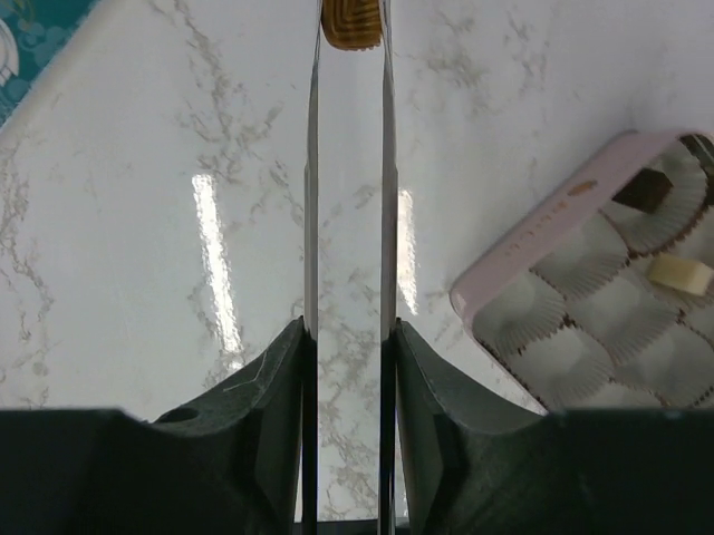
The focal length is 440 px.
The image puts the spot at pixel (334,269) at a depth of 12.9 inches.
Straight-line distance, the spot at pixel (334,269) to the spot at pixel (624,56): 9.6 inches.
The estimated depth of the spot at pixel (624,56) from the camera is 11.3 inches.
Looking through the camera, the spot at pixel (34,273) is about 12.9 inches away.
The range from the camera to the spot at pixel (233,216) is 12.4 inches.
